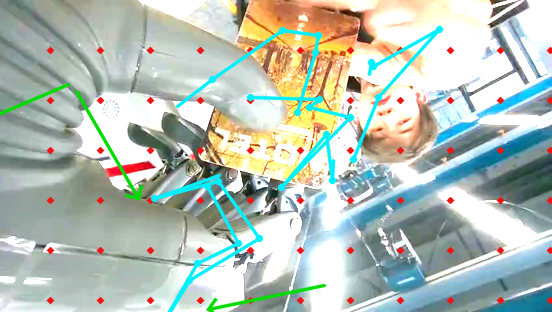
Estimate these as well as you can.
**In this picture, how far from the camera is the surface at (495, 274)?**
6.4ft

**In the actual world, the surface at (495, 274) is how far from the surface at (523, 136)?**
7.6ft

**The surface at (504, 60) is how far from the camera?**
15.3ft

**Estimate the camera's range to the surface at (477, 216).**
8.3ft

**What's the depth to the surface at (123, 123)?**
4.3ft

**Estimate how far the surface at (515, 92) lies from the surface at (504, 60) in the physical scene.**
1.9ft

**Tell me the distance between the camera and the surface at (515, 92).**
15.4ft

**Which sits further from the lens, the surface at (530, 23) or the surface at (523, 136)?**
The surface at (530, 23)

